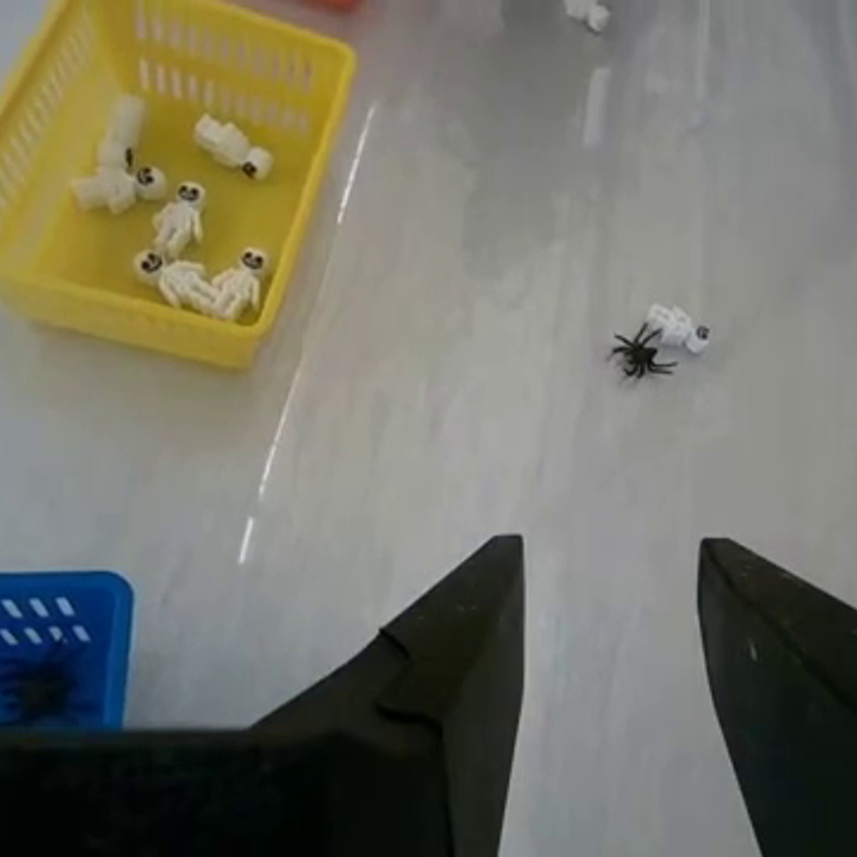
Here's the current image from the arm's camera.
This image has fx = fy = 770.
**Question:** Suppose wrapping paper unrolled sideways across the frame reached the black spider @ (32, 682) first and the white skeleton @ (182, 227) second. Which edge, right or left, did it start at?
**Answer:** left

**Question:** Relative to the black spider @ (32, 682), does the gripper go toward or away from it when sliding slightly left in the camera's view?
**Answer:** toward

**Question:** Would the white skeleton @ (182, 227) be in the half of this photo touching the neighbouring image if the neighbour went on the right?
**Answer:** no

